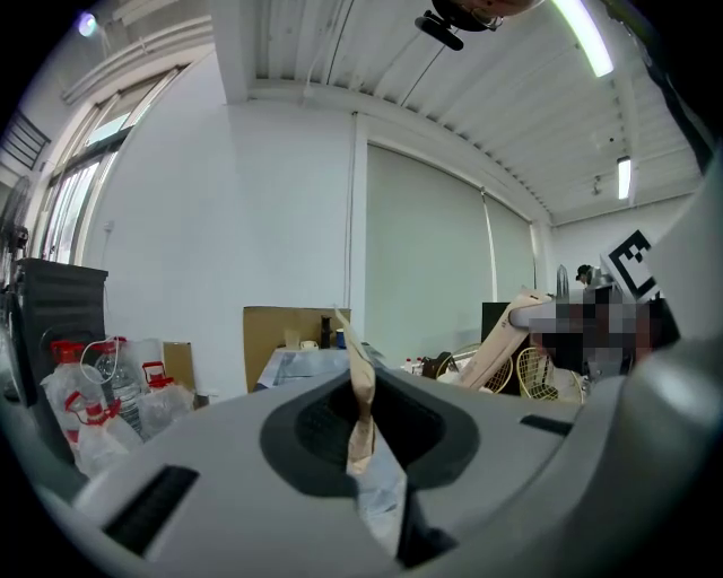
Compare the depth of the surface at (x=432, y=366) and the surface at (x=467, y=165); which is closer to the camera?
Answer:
The surface at (x=432, y=366).
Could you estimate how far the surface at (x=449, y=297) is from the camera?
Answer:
1.57 meters.
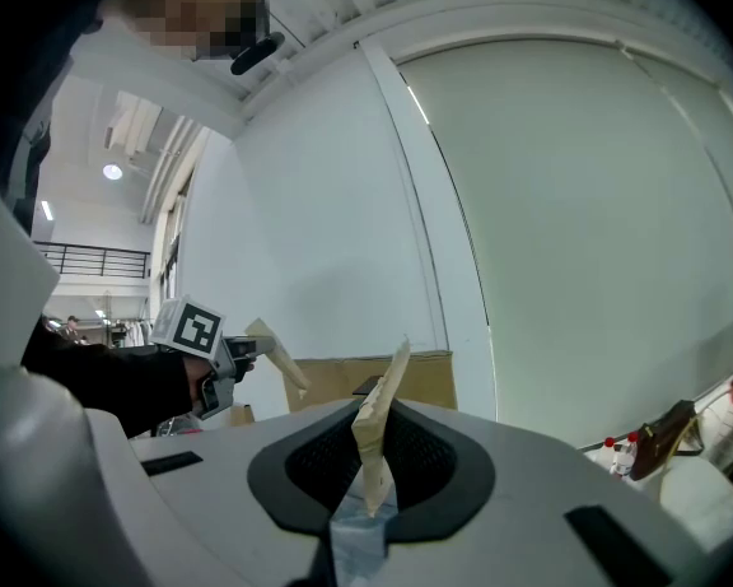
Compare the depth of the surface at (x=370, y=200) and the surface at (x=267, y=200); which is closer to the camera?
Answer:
The surface at (x=370, y=200).
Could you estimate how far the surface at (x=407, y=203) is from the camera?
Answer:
0.52 meters.
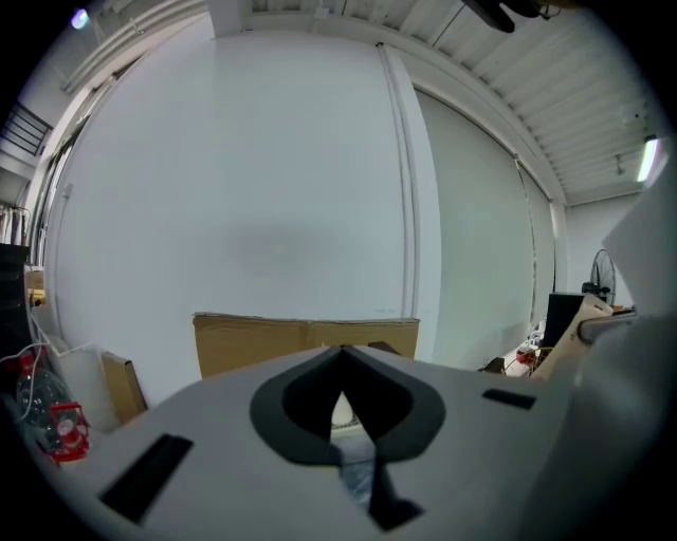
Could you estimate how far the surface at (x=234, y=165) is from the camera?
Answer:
0.35 meters.
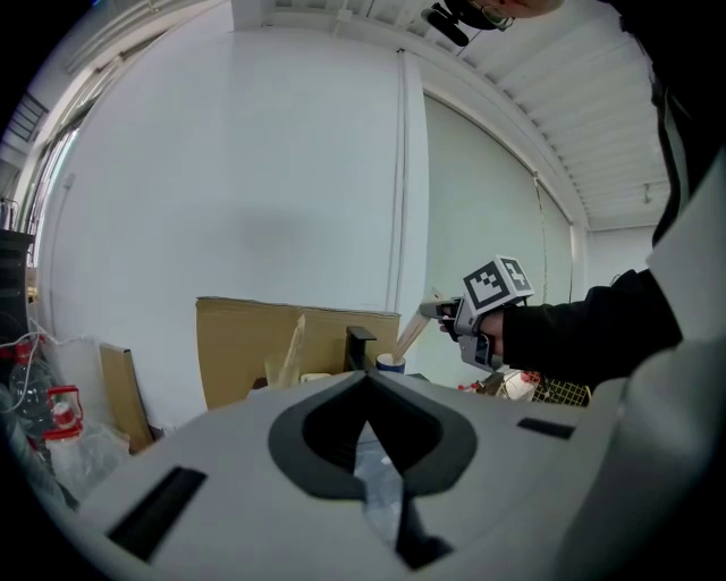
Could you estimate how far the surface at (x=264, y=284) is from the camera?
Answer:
0.44 meters.
